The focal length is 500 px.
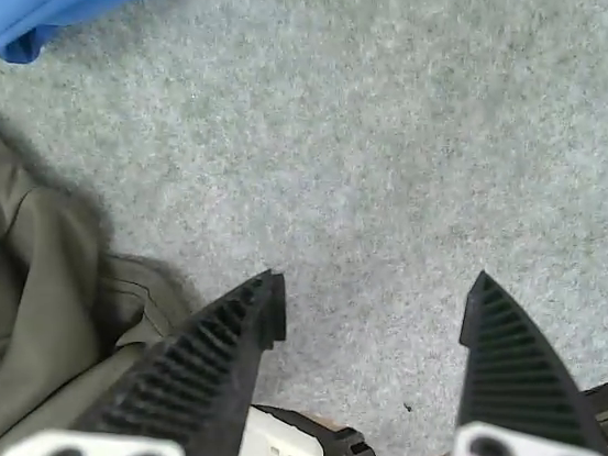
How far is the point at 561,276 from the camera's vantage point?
0.770 ft

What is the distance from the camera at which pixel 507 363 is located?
3.77 inches

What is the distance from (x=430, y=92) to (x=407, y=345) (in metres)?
0.123

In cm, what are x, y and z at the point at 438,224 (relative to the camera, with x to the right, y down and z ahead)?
(6.1, -0.2, 22.8)

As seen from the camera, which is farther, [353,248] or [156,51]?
[353,248]

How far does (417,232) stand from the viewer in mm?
230

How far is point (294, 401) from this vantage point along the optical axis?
0.263m

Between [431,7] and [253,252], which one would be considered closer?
[431,7]

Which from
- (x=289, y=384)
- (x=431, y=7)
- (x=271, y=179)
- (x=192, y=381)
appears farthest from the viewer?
(x=289, y=384)

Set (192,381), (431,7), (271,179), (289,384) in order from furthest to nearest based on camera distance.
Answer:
(289,384)
(271,179)
(431,7)
(192,381)

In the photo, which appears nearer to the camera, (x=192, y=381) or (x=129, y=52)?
(x=192, y=381)

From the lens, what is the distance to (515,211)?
225mm

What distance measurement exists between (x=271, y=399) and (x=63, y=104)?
17.2cm

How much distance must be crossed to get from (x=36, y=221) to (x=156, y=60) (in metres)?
0.086

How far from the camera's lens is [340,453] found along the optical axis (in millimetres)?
272

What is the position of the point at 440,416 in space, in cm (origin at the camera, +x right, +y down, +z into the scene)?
(7.2, 10.0, 26.5)

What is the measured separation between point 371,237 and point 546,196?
3.15 inches

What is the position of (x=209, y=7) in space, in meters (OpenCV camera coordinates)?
(-0.038, -0.088, 0.199)

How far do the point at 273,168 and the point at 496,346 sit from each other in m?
0.140

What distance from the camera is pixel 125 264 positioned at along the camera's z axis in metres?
0.237

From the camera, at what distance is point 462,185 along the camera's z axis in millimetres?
221

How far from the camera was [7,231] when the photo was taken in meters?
0.224

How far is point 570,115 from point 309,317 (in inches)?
5.78
